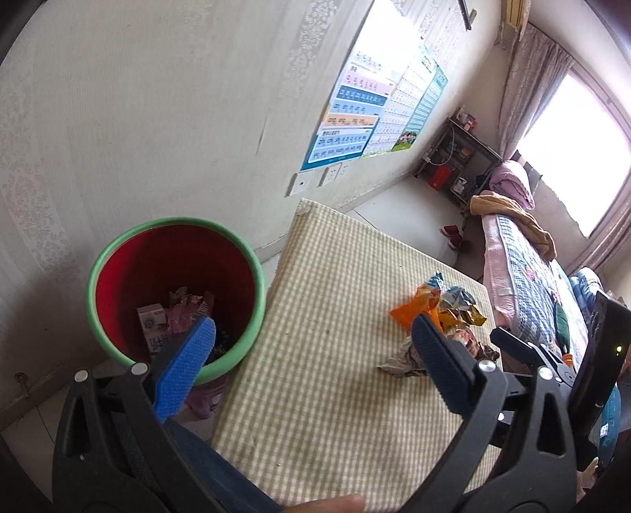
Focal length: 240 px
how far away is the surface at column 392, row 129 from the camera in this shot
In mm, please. It's roughly 1043 millimeters from the lens.
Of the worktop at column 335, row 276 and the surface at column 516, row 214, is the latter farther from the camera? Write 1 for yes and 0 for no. 1
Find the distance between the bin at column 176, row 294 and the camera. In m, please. It's 0.425 meters away.
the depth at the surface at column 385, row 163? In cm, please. 134.6 centimeters from the camera.
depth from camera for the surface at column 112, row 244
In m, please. It's roughly 0.254 meters from the lens.
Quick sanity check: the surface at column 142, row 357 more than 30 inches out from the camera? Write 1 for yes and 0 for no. 0
